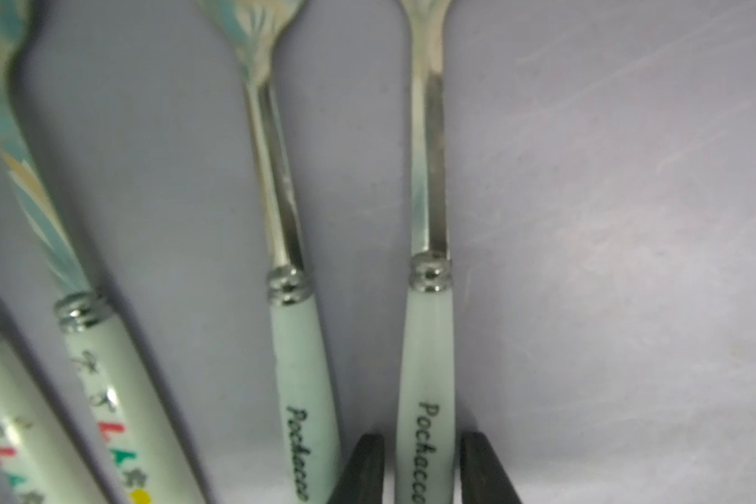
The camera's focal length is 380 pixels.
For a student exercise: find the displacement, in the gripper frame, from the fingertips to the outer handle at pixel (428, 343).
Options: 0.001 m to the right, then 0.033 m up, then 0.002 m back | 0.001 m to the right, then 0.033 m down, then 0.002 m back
0.001 m to the right, then 0.033 m up, then 0.002 m back
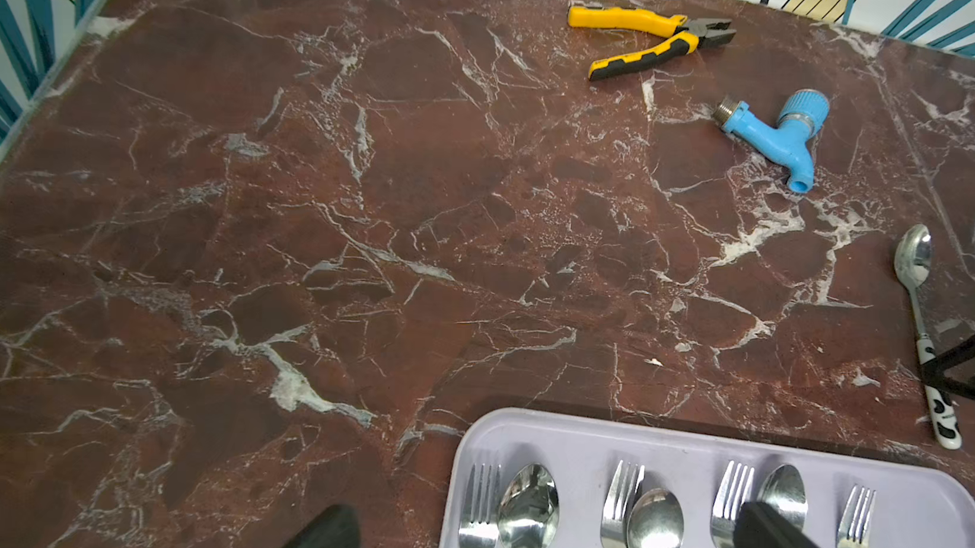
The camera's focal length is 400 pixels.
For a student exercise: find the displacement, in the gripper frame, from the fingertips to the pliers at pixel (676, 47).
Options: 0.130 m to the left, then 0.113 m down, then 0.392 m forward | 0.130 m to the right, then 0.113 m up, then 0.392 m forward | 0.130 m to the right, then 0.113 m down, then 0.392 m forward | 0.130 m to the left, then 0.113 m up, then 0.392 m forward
0.130 m to the right, then 0.113 m up, then 0.392 m forward
